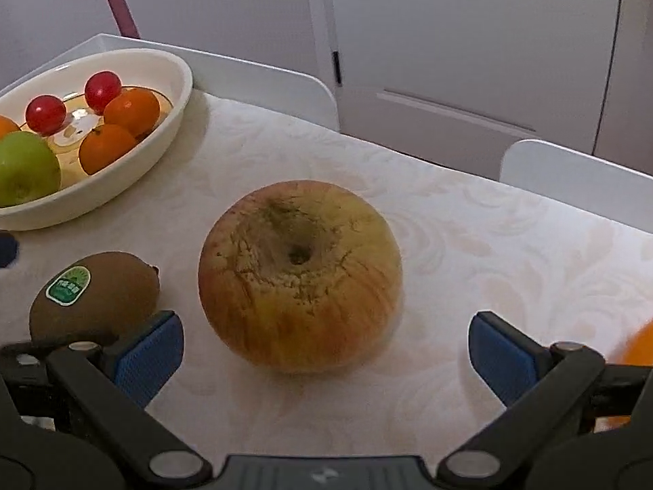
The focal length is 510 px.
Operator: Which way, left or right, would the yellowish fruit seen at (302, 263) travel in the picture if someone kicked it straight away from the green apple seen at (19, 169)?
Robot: Right.
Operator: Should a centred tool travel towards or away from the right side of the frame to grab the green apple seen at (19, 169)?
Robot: Away from.
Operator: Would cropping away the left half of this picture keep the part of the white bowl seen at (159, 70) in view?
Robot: No.
